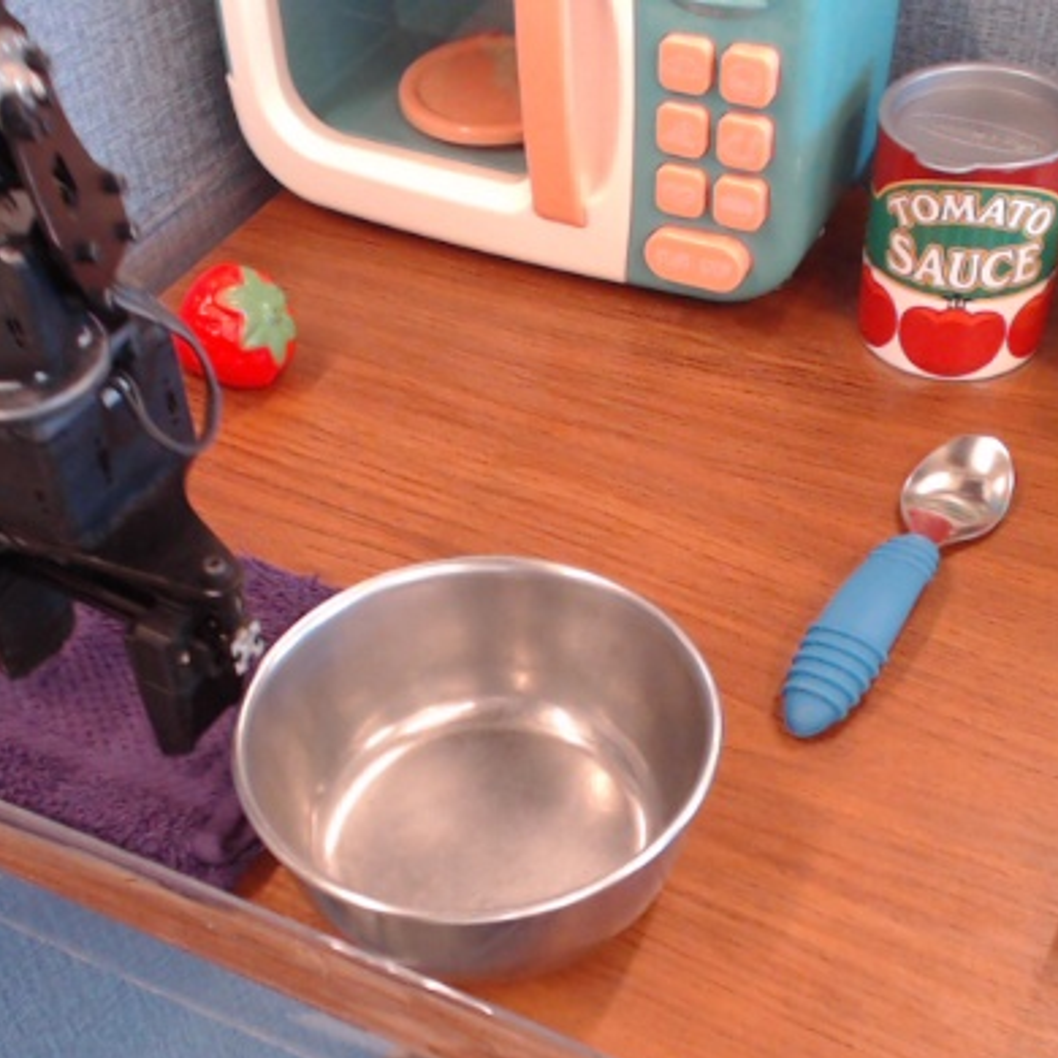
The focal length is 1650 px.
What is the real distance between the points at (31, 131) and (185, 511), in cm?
10.2
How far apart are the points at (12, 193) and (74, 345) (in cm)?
3.4
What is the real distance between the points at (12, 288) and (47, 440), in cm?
3.7
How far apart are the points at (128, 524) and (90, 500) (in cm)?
1.2
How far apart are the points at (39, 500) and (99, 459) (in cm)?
1.6
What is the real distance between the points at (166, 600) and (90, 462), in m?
0.040
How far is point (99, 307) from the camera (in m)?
0.353
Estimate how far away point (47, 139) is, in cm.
32.3
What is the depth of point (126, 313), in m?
0.375
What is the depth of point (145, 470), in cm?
39.4
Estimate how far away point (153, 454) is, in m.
0.394
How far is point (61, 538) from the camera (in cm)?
38.2
